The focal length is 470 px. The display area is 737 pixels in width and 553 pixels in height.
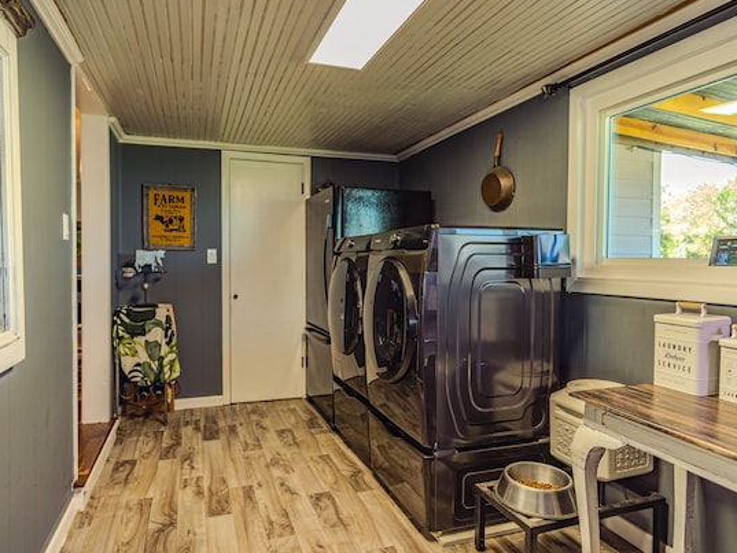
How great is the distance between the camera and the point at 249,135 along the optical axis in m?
3.70

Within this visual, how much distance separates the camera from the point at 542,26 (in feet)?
6.73

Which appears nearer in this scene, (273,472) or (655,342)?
(655,342)

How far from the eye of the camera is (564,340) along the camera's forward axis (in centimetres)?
255

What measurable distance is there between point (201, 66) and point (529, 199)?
1.97 metres

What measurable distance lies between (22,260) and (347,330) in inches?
72.1

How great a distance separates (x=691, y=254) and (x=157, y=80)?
277cm

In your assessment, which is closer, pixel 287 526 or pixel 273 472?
pixel 287 526

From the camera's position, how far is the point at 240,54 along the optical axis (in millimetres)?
2238

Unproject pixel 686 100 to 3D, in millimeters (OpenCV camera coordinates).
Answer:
(1371, -759, 2099)

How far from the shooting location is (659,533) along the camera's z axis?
1.98m

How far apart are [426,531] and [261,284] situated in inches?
102

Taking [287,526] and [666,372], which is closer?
[666,372]

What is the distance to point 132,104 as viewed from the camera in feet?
9.64

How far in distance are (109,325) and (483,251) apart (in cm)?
264

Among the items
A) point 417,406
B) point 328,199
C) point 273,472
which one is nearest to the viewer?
point 417,406

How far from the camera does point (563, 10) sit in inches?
75.2

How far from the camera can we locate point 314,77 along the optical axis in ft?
8.38

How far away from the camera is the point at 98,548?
1.98m

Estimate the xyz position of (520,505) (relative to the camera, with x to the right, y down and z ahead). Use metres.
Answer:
(0.61, 0.92, 1.91)

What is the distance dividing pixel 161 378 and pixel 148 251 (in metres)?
1.02

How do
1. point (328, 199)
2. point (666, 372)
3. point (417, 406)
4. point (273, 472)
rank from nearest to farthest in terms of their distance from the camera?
point (666, 372)
point (417, 406)
point (273, 472)
point (328, 199)

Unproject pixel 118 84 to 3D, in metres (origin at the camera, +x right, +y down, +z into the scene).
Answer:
(-1.43, -1.09, 2.60)
